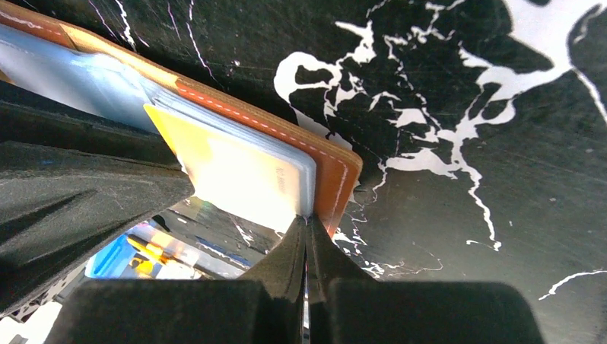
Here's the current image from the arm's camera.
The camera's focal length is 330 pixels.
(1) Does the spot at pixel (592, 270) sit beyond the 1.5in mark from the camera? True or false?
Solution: true
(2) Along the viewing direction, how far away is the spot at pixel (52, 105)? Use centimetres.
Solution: From the lens, the spot at pixel (52, 105) is about 11.4cm away.
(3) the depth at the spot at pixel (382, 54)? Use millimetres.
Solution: Measured from the camera, the spot at pixel (382, 54) is 65mm away.
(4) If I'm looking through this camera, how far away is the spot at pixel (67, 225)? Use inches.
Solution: Along the camera's viewing axis, the spot at pixel (67, 225) is 4.6in out.
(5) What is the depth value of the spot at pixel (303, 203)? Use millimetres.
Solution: The depth of the spot at pixel (303, 203) is 124mm.
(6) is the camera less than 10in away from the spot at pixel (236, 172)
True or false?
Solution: true
